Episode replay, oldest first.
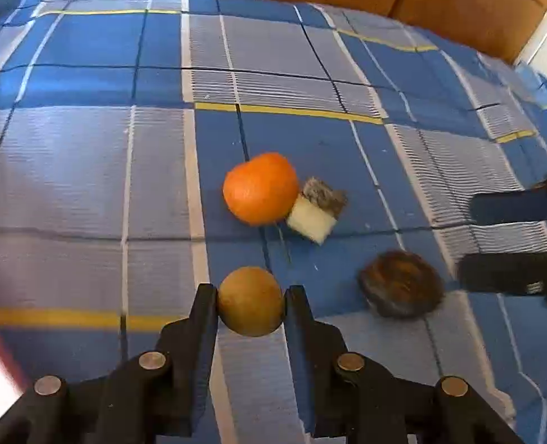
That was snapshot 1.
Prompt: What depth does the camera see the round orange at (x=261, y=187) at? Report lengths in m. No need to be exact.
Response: Roughly 0.18 m from the viewpoint.

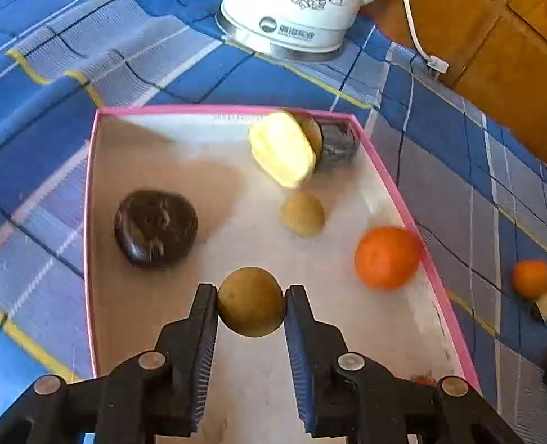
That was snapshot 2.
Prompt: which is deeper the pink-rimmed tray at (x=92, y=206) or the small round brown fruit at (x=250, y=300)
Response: The pink-rimmed tray is the more distant one.

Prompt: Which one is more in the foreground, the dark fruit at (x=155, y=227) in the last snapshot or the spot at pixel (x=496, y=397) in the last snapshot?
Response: Looks like the dark fruit at (x=155, y=227) in the last snapshot.

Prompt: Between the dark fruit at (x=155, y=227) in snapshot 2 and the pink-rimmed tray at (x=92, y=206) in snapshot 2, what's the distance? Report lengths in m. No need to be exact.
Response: Looks like 0.03 m.

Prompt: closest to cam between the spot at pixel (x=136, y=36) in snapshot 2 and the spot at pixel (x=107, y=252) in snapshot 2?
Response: The spot at pixel (x=107, y=252) in snapshot 2 is nearer the lens.

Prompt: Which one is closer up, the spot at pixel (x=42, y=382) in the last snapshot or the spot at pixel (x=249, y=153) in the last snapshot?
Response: The spot at pixel (x=42, y=382) in the last snapshot, I think.

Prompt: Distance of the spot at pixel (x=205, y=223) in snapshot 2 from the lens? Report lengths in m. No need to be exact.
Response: It's about 0.20 m away.

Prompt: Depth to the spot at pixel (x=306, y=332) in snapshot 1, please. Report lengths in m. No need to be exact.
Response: About 0.10 m from the camera.

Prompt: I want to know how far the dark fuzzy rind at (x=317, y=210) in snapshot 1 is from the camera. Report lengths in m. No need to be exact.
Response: Around 0.19 m.

